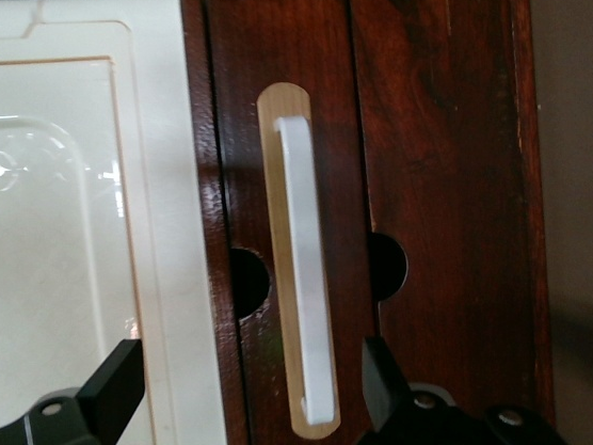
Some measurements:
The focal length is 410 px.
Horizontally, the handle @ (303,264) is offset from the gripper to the right.
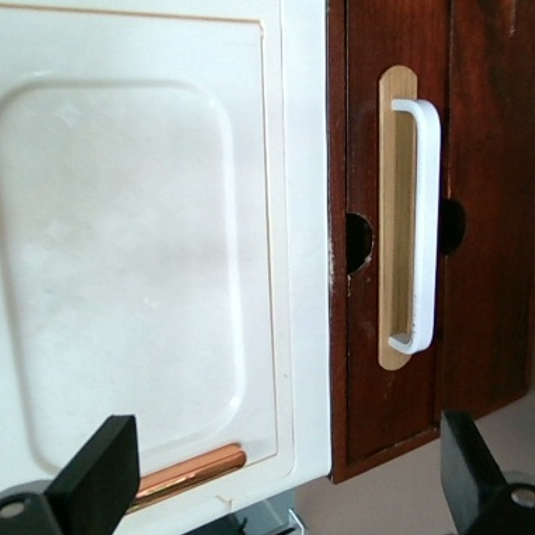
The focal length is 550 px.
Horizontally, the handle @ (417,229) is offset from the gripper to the right.
